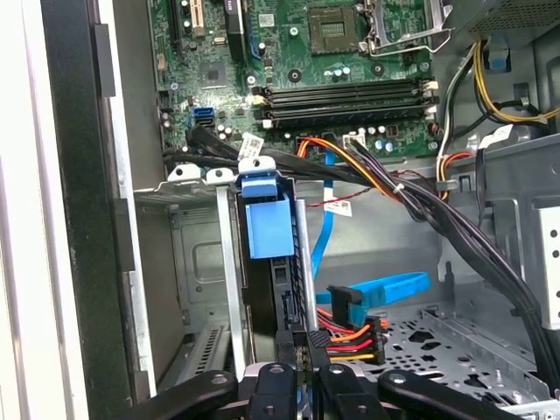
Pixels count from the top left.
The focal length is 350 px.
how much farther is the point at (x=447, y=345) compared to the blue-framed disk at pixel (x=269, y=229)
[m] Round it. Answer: Estimated 0.09 meters.
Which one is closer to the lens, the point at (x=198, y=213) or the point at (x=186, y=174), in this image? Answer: Looks like the point at (x=186, y=174).
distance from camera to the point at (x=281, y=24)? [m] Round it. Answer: Around 0.30 meters.
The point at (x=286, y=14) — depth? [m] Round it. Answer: Around 0.30 meters.
